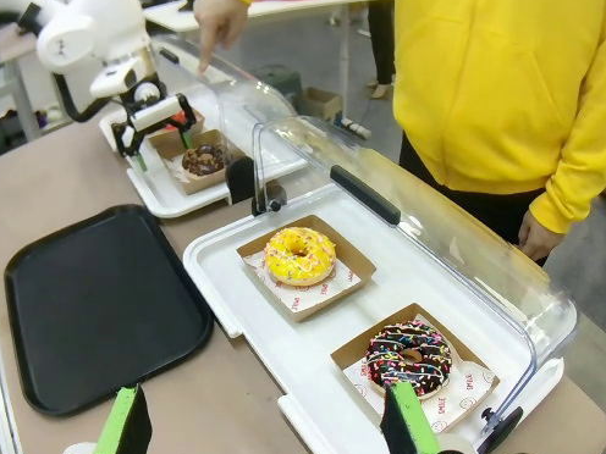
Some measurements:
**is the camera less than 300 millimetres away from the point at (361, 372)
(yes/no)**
No.

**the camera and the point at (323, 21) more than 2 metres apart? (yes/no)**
Yes.

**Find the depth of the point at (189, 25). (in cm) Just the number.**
158.9

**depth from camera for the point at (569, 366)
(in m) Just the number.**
1.337

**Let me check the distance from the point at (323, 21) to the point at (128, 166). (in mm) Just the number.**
3178

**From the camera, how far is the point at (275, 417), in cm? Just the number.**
43.9

